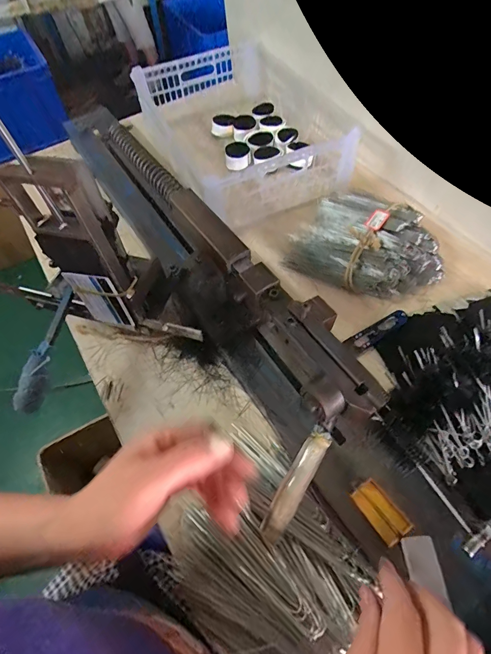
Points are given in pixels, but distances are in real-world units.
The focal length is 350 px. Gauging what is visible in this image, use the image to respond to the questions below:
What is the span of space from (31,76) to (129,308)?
3.707ft

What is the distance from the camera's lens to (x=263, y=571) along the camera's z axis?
1.051 feet

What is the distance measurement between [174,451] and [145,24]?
2009mm

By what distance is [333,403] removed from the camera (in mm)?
275

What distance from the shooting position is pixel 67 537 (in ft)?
0.751

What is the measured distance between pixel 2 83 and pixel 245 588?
53.25 inches

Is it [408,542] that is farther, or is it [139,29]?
[139,29]

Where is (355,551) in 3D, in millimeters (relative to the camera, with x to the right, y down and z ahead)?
(102, 208, 328)

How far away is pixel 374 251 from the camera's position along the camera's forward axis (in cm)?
51.1

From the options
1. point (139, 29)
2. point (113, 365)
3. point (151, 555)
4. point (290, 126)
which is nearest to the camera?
point (151, 555)

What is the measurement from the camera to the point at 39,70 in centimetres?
108.2

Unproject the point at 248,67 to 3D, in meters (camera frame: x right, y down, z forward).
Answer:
(0.006, -0.529, 0.720)

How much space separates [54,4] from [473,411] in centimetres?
159.1

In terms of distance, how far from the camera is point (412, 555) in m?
0.319

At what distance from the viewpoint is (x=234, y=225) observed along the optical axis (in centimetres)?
59.6

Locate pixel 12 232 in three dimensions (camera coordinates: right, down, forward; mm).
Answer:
(-771, -313, 1171)

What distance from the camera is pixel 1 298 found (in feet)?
3.946

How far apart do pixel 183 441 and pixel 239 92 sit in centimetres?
78.8

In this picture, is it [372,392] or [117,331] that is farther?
[117,331]

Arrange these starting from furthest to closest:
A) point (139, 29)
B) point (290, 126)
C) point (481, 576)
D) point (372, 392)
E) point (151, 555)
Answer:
1. point (139, 29)
2. point (290, 126)
3. point (151, 555)
4. point (481, 576)
5. point (372, 392)

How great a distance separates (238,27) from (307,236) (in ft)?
1.563

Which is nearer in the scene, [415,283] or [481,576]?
[481,576]

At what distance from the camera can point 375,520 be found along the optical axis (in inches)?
12.87
